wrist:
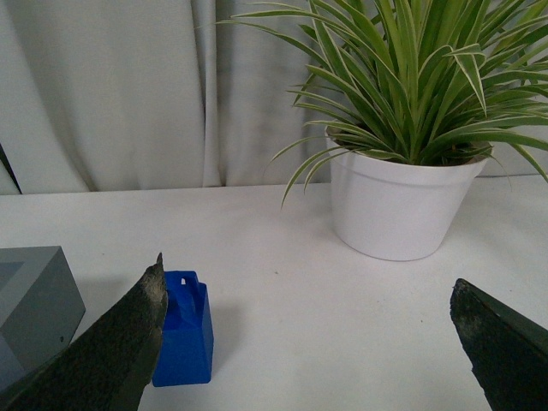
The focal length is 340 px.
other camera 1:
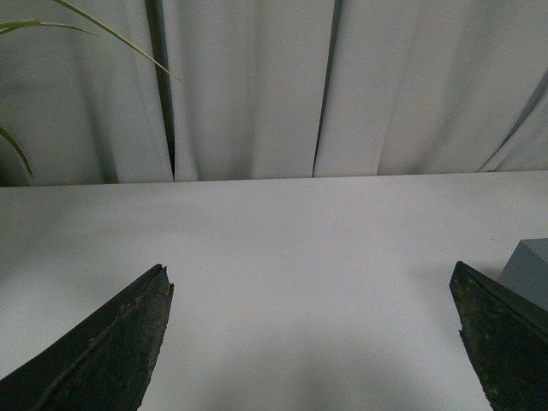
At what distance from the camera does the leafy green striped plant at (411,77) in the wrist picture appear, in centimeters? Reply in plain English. Measured from the camera, the leafy green striped plant at (411,77) in the wrist picture is 31.7 centimetres away.
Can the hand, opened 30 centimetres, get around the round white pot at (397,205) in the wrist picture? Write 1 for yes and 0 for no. 1
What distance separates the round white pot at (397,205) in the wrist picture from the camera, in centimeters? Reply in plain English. The camera is separated from the round white pot at (397,205) in the wrist picture by 35.8 centimetres.
